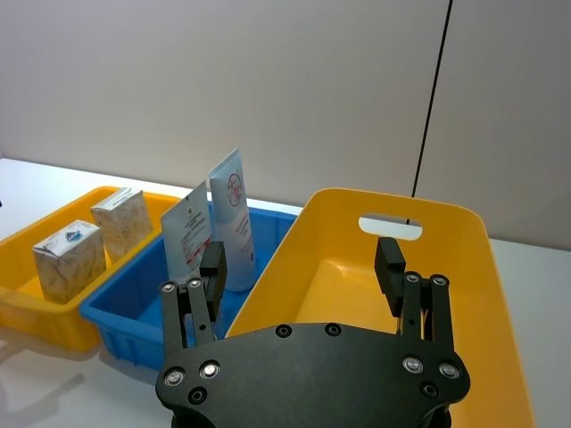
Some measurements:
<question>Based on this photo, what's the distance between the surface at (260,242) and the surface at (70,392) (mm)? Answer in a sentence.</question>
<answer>Measured point to point, the surface at (260,242) and the surface at (70,392) are 284 millimeters apart.</answer>
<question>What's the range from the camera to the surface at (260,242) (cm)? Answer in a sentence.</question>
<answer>From the viewpoint of this photo, the surface at (260,242) is 52.2 centimeters away.</answer>
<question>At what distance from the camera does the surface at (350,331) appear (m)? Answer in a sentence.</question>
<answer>From the lens, the surface at (350,331) is about 0.121 meters away.</answer>
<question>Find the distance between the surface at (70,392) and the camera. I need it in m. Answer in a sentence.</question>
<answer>The range from the camera to the surface at (70,392) is 0.347 meters.</answer>
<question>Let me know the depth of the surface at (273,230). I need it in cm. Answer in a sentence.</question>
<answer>The surface at (273,230) appears at a camera distance of 50.5 centimeters.</answer>
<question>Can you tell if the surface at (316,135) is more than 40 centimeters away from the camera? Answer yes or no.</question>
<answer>Yes</answer>
